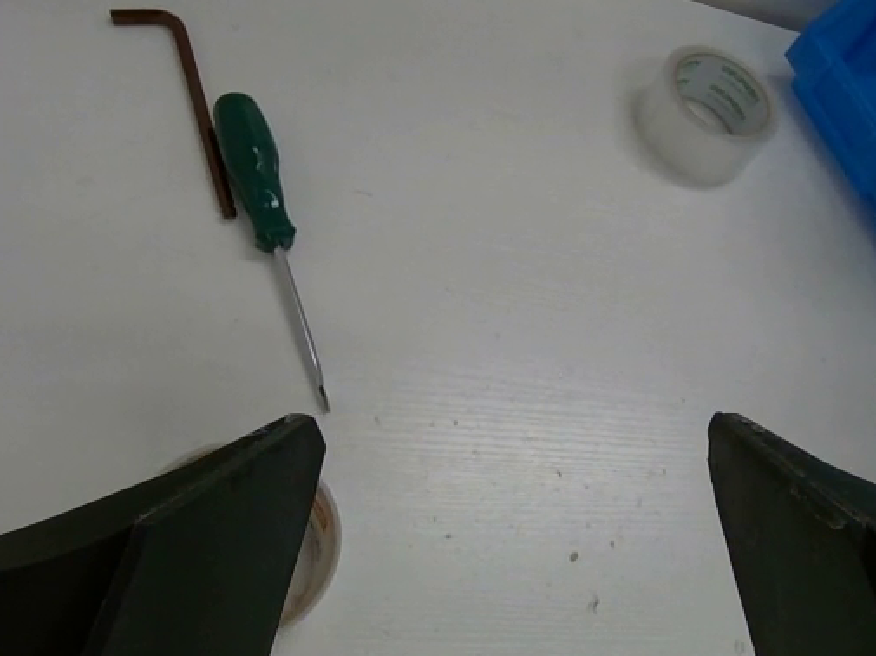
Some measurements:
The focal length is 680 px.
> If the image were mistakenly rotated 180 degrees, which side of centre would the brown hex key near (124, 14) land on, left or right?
right
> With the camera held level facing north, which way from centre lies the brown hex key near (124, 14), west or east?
west
